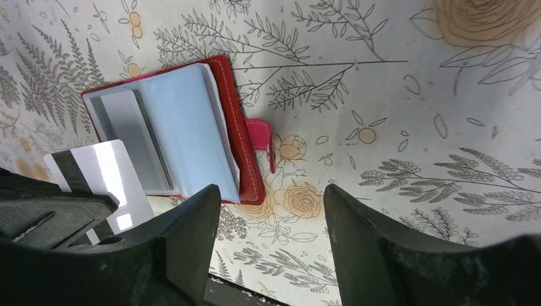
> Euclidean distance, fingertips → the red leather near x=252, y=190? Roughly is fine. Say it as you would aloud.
two inches
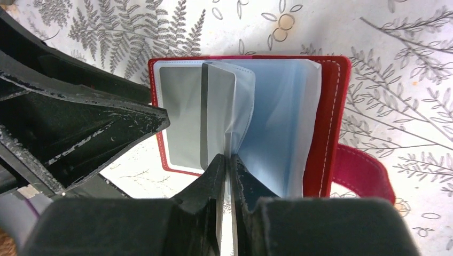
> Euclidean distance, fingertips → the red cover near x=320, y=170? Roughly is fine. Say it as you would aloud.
two inches
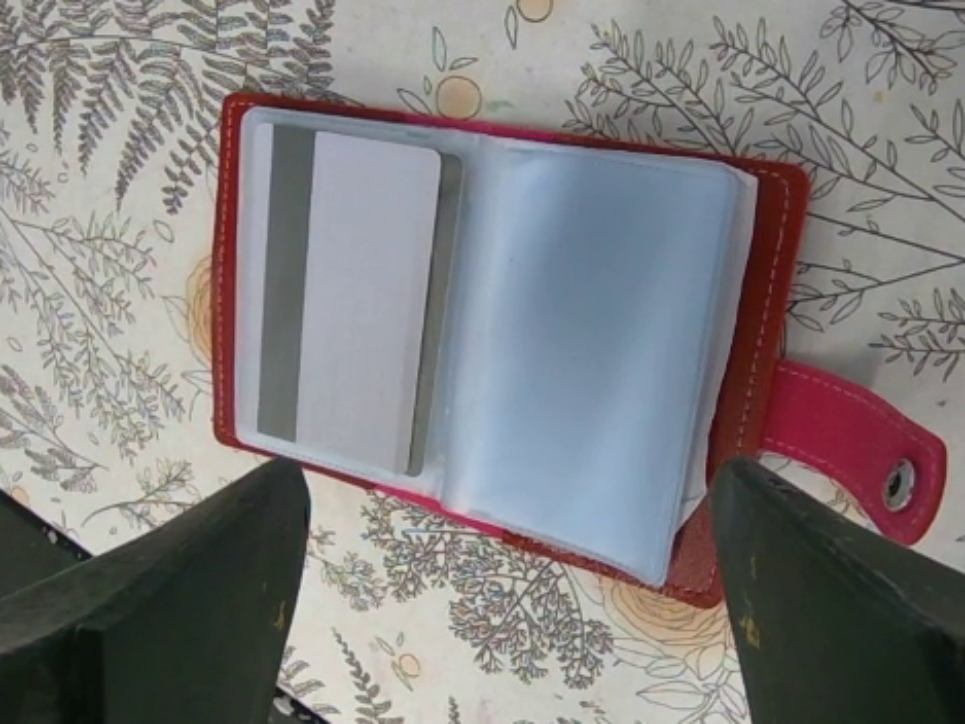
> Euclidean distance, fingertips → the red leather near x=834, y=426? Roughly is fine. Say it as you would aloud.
three inches
